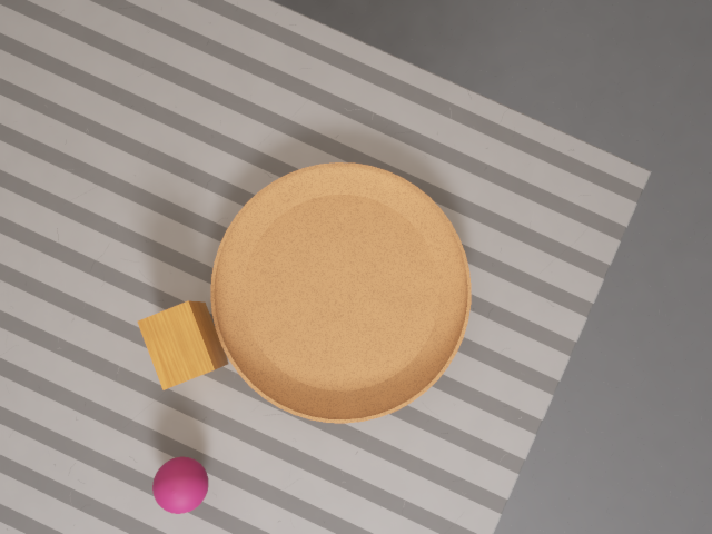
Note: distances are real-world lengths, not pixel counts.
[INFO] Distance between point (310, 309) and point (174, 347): 6.0 inches
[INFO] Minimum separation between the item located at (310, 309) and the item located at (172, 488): 3.7 inches
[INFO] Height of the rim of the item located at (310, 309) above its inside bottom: 0.8 inches
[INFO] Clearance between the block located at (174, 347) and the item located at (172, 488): 3.0 inches
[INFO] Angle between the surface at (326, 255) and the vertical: 90 degrees
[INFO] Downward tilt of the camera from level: 86 degrees
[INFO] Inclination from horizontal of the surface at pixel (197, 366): 0 degrees
